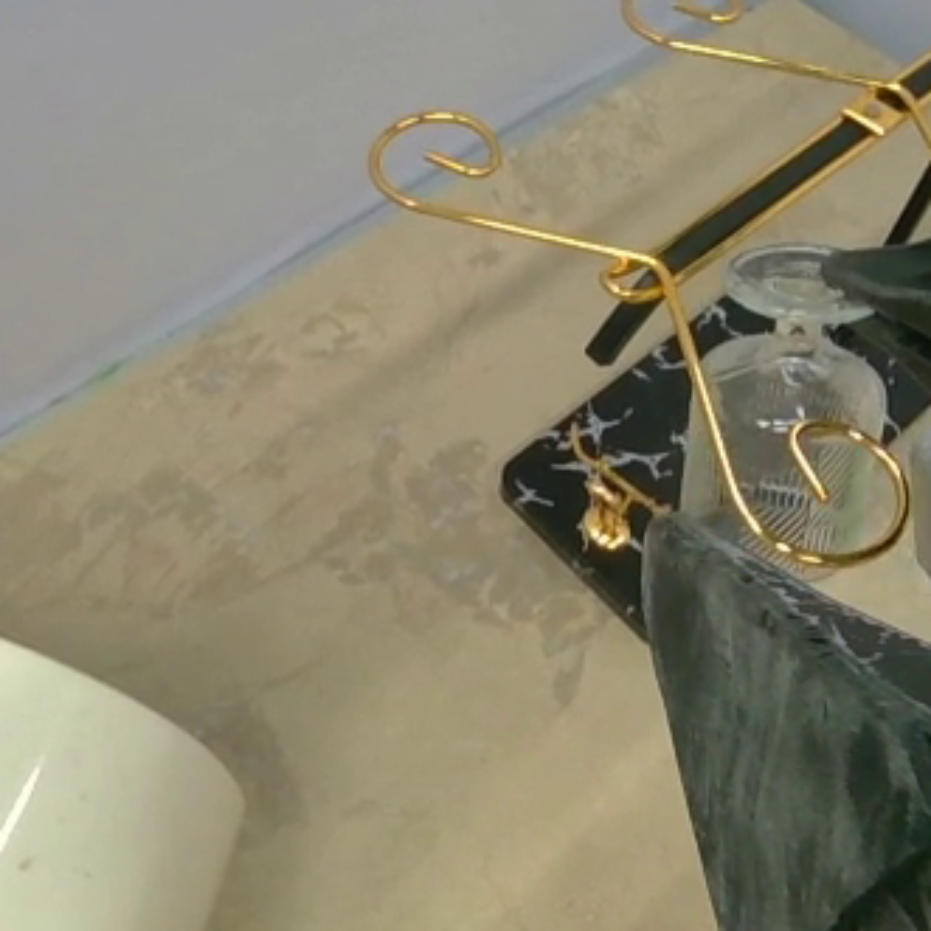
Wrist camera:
Query: Please say whether the white cylinder near <88, 819> lies to the right of the robot's hand.
A) No
B) Yes
Result: A)
Query: What is the forward (approach-axis) distance from the jaw tips to the white cylinder near <88, 819>?
A) 7.0 cm
B) 4.8 cm
C) 10.3 cm
D) 3.3 cm
Result: B)
